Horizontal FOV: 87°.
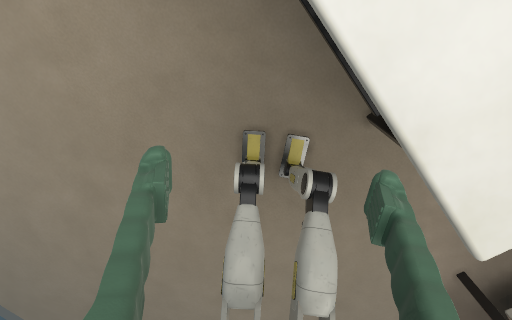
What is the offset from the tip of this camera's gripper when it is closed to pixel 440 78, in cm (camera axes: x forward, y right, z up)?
(28.0, 30.1, 15.0)

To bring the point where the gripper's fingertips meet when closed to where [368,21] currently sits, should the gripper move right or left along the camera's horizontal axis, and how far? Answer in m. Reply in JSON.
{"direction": "right", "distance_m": 0.167}

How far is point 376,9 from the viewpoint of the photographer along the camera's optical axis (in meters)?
0.417

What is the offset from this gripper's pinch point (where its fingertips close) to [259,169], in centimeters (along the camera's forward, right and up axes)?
(60.8, 0.1, -1.5)

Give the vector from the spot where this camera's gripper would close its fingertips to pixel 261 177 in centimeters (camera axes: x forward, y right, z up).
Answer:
(59.5, 0.6, -3.7)

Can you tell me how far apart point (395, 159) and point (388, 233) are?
4.351 feet

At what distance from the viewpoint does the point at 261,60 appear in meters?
1.148

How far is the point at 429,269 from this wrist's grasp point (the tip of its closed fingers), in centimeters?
9.7

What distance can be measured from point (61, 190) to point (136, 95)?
2.304 ft

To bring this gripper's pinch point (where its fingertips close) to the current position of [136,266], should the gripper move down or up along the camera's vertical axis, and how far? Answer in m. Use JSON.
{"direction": "down", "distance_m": 0.022}

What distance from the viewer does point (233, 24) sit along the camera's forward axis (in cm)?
109.5

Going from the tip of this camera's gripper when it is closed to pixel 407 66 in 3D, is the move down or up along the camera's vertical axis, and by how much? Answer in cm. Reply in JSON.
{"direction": "up", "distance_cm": 16.8}

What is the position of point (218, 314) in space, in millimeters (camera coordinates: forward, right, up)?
(1799, -249, -1024)

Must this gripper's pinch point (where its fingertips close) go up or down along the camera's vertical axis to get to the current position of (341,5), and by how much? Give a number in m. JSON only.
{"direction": "up", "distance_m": 0.250}

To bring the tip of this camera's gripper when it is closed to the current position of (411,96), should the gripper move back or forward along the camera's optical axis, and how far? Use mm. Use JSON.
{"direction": "forward", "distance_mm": 293}

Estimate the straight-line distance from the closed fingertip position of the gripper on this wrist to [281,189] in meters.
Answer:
1.238

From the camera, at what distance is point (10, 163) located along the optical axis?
1380 millimetres

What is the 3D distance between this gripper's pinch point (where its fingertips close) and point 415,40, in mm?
410

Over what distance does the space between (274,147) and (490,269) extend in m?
1.481

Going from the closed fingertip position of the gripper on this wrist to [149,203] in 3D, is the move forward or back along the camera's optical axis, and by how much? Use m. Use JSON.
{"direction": "back", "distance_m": 0.055}
